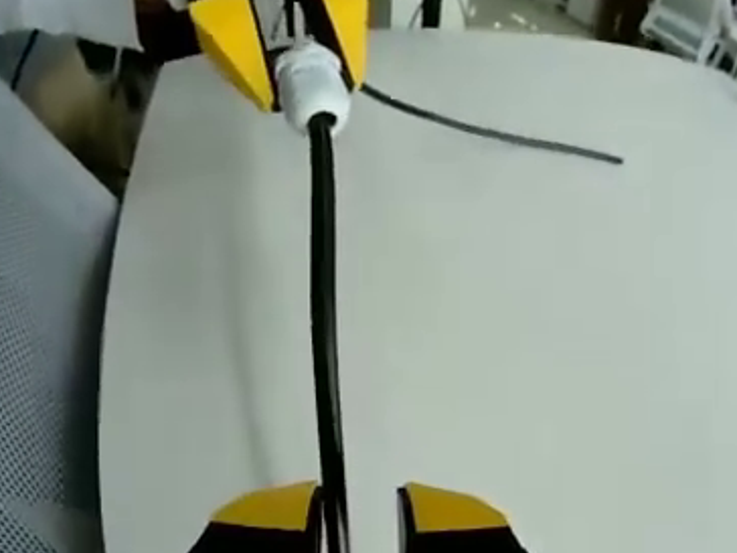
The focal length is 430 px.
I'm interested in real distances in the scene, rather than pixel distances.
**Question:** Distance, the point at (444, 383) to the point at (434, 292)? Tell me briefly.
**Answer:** The distance is about 5.6 centimeters.

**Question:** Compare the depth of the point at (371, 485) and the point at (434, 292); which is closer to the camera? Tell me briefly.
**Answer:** It's the point at (371, 485).

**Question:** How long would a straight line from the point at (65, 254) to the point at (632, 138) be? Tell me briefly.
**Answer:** They're about 51.8 centimeters apart.

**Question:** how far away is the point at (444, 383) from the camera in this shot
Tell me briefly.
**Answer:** Around 20.4 centimeters.

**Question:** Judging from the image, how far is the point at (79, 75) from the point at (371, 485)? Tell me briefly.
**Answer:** Best guess: 59.7 centimeters.

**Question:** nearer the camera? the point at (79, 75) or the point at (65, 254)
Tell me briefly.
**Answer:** The point at (65, 254), it seems.

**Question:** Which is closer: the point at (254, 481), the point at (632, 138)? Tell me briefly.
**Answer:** I'd say the point at (254, 481).

